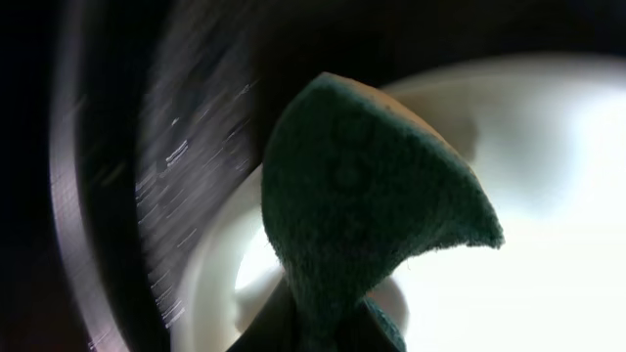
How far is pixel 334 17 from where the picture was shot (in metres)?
0.082

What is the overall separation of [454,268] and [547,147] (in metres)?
0.047

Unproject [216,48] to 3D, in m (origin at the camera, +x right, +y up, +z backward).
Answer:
(-0.028, 0.036, -0.089)

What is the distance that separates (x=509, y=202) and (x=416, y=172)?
0.160 feet

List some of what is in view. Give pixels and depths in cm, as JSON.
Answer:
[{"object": "tray", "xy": [128, 167], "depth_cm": 10.0}, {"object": "green sponge", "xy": [362, 199], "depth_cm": 6.6}]

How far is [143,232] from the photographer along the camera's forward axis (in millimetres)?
108

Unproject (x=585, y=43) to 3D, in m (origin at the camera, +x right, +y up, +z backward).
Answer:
(0.071, 0.035, -0.082)

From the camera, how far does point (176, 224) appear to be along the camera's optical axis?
4.29 inches

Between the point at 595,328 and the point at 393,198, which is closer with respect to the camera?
the point at 393,198

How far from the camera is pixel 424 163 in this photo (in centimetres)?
7.0

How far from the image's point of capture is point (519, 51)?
81 millimetres

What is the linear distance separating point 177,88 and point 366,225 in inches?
2.69

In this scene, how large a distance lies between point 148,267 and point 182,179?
36 mm

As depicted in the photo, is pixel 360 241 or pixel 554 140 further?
pixel 554 140

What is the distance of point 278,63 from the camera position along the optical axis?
0.289 ft

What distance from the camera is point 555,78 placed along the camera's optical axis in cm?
8.3

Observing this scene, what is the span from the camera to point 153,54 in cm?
9.0

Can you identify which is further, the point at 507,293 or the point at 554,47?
the point at 507,293
